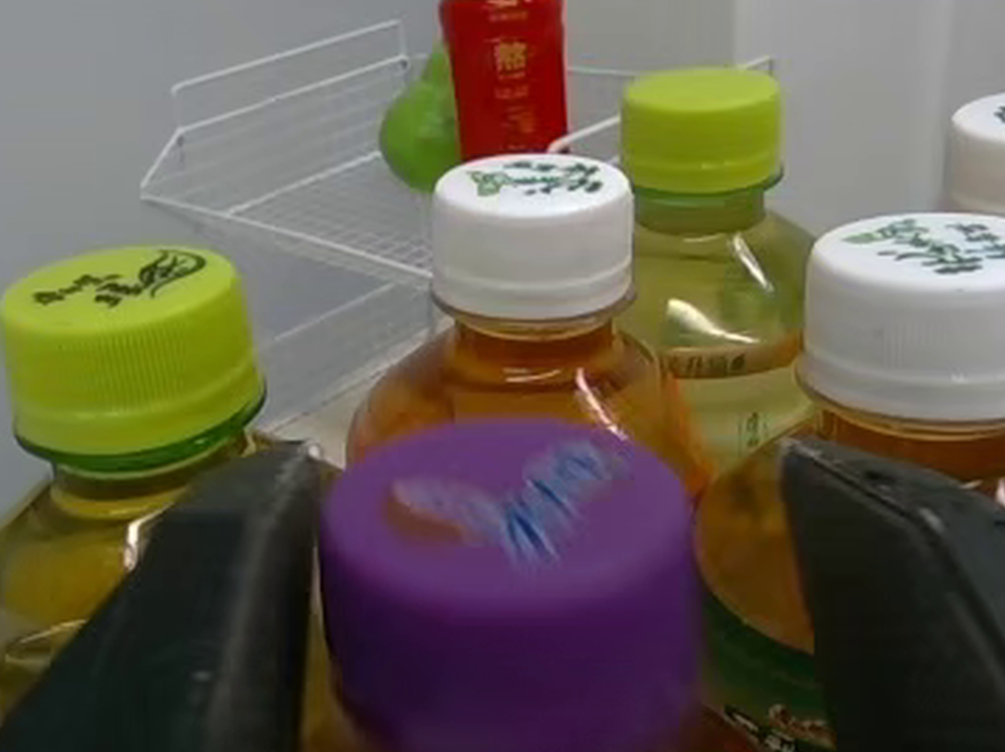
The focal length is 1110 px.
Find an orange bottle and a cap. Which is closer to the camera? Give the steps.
Orange bottle: pixel (501, 9), depth ≈ 41.4 cm
Cap: pixel (515, 593), depth ≈ 7.5 cm
Compare the depths: 7.5 < 41.4
Answer: cap
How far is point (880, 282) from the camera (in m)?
0.12
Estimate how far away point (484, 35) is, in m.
0.42
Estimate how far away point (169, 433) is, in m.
0.13
